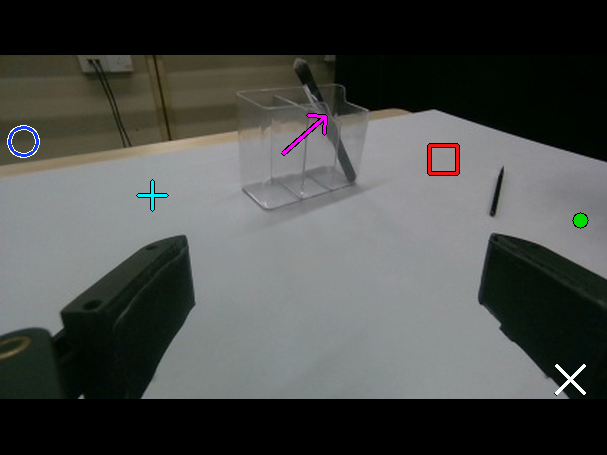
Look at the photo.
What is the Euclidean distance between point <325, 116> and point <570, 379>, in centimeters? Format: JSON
{"answer_cm": 26.2}
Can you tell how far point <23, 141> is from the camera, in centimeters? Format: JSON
{"answer_cm": 113.1}
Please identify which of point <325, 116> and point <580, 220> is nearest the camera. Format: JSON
{"answer": "point <325, 116>"}
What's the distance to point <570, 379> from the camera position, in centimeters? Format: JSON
{"answer_cm": 6.7}
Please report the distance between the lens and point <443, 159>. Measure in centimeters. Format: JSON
{"answer_cm": 45.4}
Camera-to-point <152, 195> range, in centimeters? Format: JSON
{"answer_cm": 31.9}
